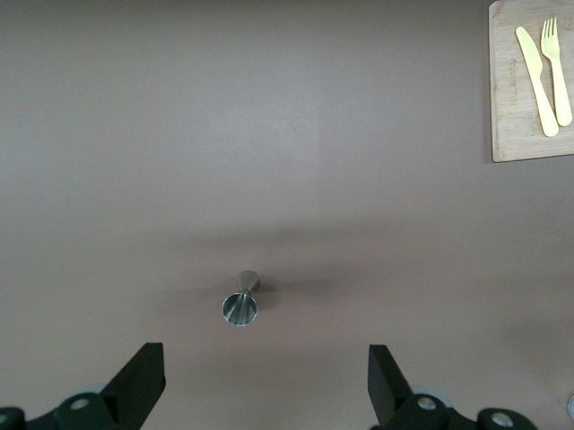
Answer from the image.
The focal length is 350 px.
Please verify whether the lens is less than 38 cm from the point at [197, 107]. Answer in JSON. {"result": false}
